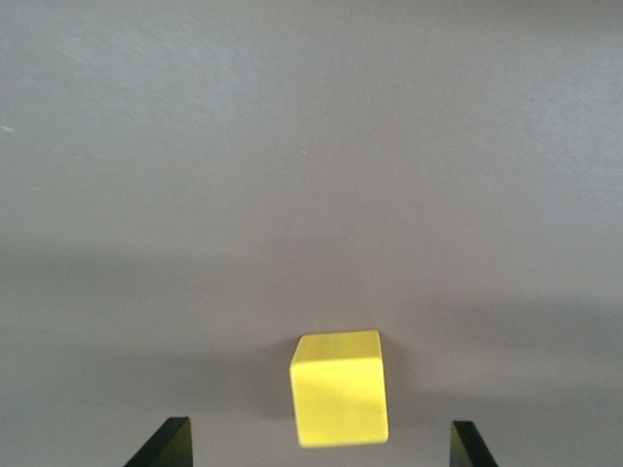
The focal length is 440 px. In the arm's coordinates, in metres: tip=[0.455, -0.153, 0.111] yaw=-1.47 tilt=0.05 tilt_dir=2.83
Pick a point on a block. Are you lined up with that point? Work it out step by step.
Block: at (340, 387)
Spot straight below the gripper: (336, 355)
Offset right in the image ≈ 0.002 m
Offset up in the image ≈ -0.015 m
Image right, in the arm's axes = (cos(yaw), sin(yaw)) = (cos(-1.47), sin(-1.47)) = (0.101, -0.995)
Image up, in the arm's axes = (-sin(yaw), cos(yaw)) = (0.995, 0.101)
Move = offset right × image right + offset up × image up = 0.002 × (0.101, -0.995) + (-0.015) × (0.995, 0.101) = (-0.015, -0.004) m
Goal = tip + move = (0.455, -0.153) + (-0.015, -0.004) = (0.440, -0.157) m
Distance to move = √((-0.015)² + (-0.004)²) = 0.016 m
Lined up (within 0.02 m)? 0.016 < 0.02, so yes
